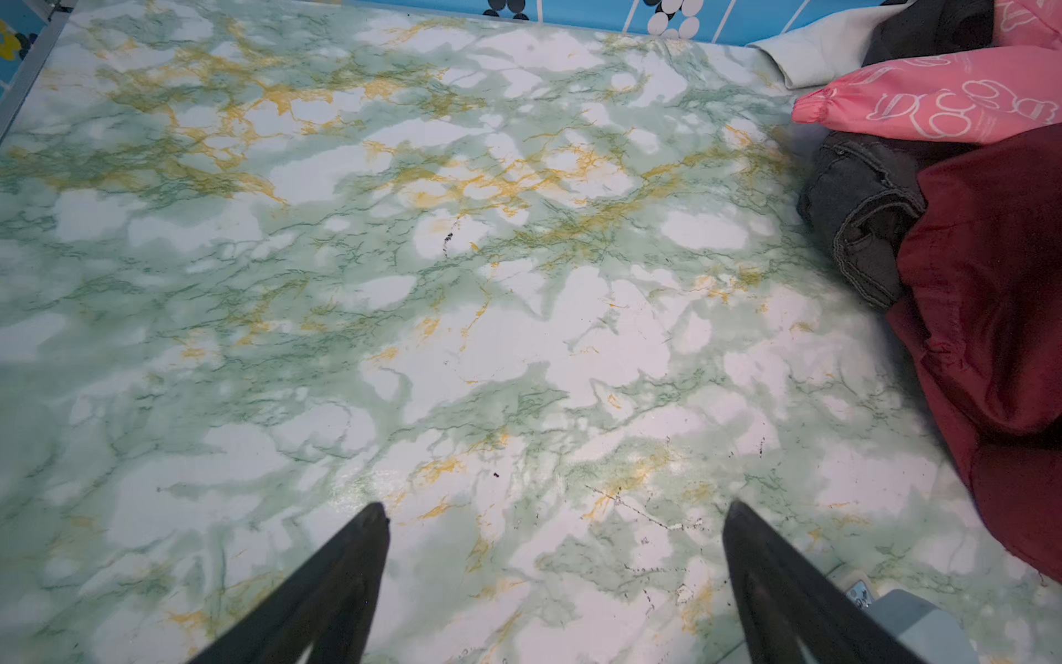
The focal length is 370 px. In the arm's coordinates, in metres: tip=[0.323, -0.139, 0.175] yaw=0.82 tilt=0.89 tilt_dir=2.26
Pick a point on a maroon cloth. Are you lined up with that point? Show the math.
Maroon cloth: pixel (975, 323)
Where the gripper would land, going straight down: (504, 501)
Offset right in the picture ≈ 0.358 m
Offset up in the picture ≈ 0.115 m
Picture right, in the arm's axes = (cos(yaw), sin(yaw)) = (cos(0.82), sin(0.82)) = (0.682, 0.731)
Picture up, in the arm's axes = (-sin(yaw), cos(yaw)) = (-0.731, 0.682)
Move = offset right · picture right + offset up · picture up = 0.358 · (0.682, 0.731) + 0.115 · (-0.731, 0.682) = (0.160, 0.340) m
Goal = tip + move = (0.323, -0.139) + (0.160, 0.340) = (0.483, 0.201) m
Distance to move = √(0.160² + 0.340²) = 0.376 m
Lined up (within 0.02 m)? 0.376 ≥ 0.02, so no
